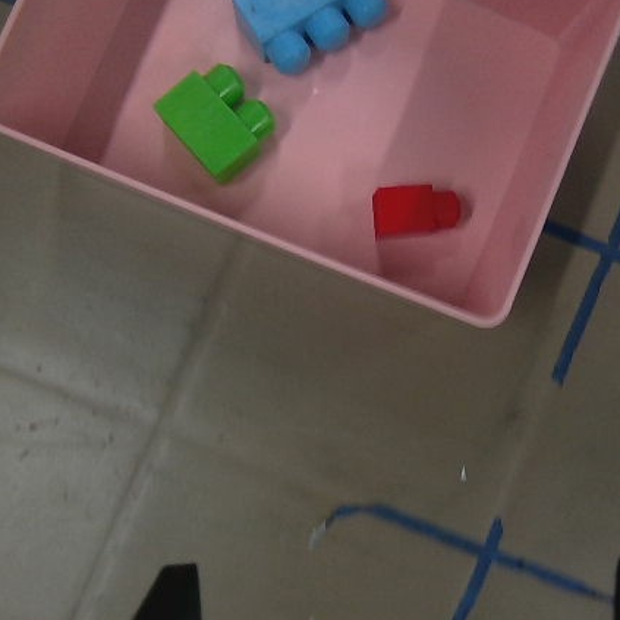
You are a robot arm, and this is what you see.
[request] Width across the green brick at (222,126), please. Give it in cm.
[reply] 6.7 centimeters
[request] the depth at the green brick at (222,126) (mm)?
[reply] 450 millimeters
